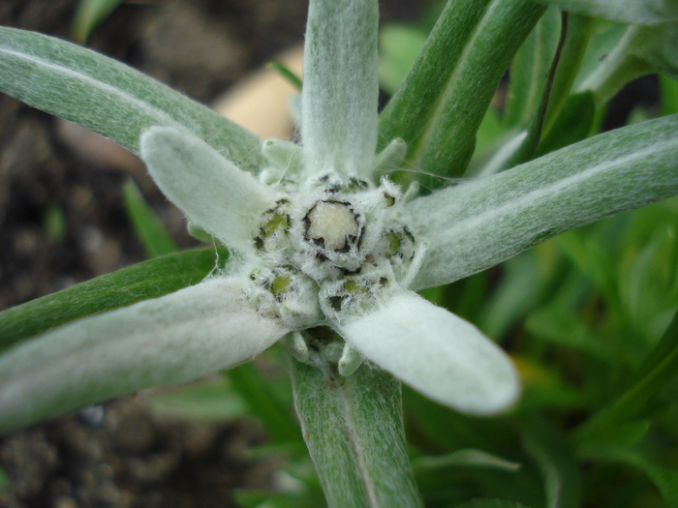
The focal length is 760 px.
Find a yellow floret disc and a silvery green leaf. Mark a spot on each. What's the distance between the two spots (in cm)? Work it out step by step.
Yellow floret disc: at (331, 224), depth ≈ 6.7 cm
Silvery green leaf: at (436, 353), depth ≈ 5.7 cm
Offset across the image ≈ 1.3 cm
Depth offset = 6.7 − 5.7 = 1.0 cm
Total distance = √(offset across the image² + depth offset²) = √(1.3² + 1.0²) = 1.6 cm
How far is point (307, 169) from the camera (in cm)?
7.4
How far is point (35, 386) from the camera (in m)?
0.05
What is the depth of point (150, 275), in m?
0.07
